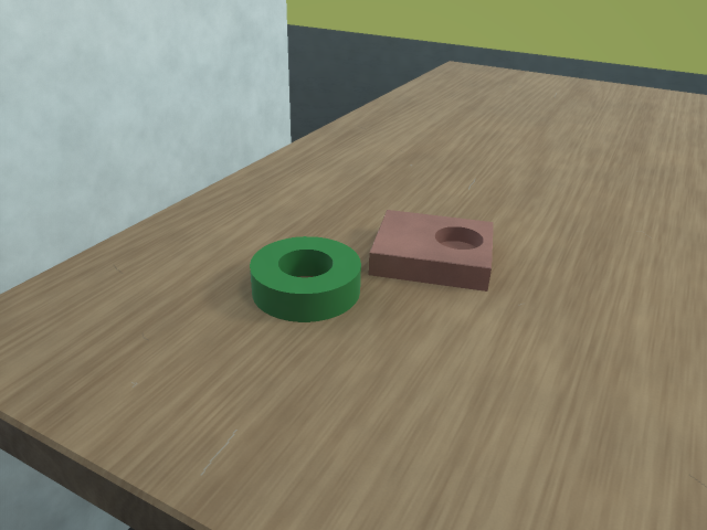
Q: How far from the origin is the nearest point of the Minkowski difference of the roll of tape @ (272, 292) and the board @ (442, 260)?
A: ~0.9 cm.
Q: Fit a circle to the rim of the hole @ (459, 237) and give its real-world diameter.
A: ~3.1 cm.
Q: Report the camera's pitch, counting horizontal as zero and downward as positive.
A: ~31°.
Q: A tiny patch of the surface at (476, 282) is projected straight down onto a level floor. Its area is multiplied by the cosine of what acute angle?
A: ~90°.
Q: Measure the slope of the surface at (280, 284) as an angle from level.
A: ~1°.
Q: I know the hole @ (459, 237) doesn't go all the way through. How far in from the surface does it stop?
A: ~1.1 cm.
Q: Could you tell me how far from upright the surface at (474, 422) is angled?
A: ~90°.
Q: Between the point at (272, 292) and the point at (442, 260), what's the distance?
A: ~10.5 cm.
